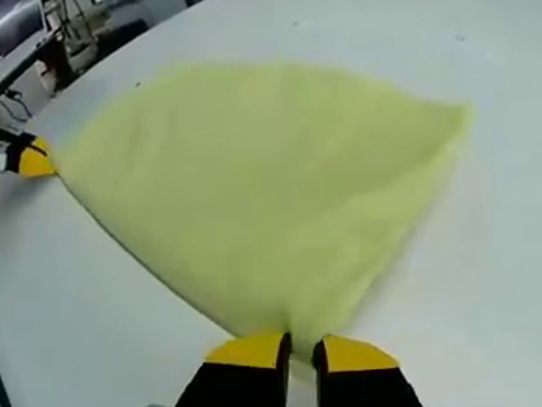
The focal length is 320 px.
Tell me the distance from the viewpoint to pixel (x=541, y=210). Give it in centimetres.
About 13.8 centimetres
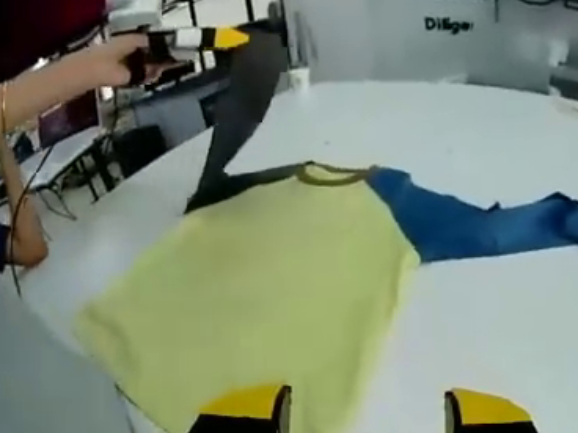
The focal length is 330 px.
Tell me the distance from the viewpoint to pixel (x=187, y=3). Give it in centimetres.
About 391.0 centimetres
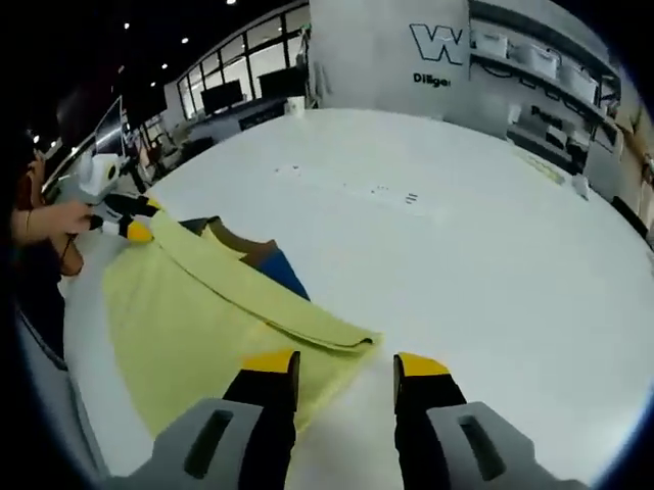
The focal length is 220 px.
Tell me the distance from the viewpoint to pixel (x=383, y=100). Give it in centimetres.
About 194.4 centimetres
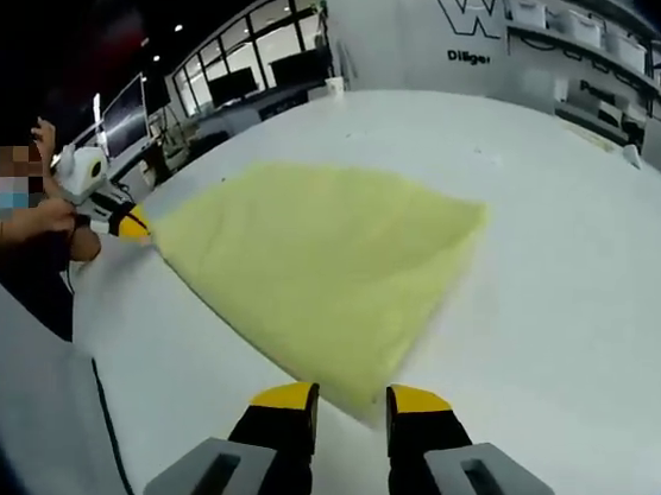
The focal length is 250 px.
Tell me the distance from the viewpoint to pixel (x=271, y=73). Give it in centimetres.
About 350.1 centimetres
